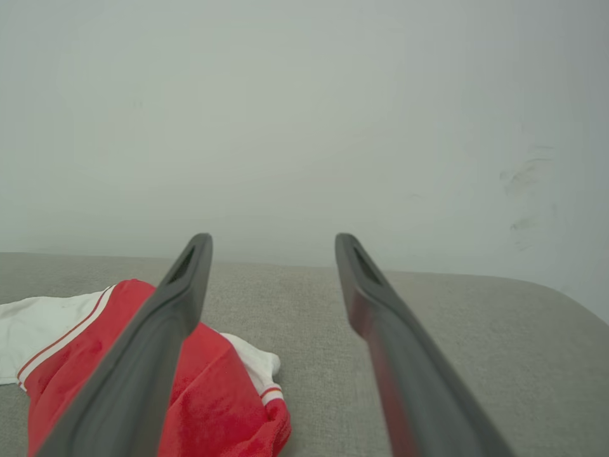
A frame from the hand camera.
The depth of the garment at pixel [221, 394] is 21.1 cm.
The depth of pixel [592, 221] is 61.5 cm.
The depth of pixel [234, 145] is 59.4 cm.
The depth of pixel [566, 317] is 39.6 cm.
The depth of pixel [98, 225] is 67.3 cm.
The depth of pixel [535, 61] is 52.6 cm.
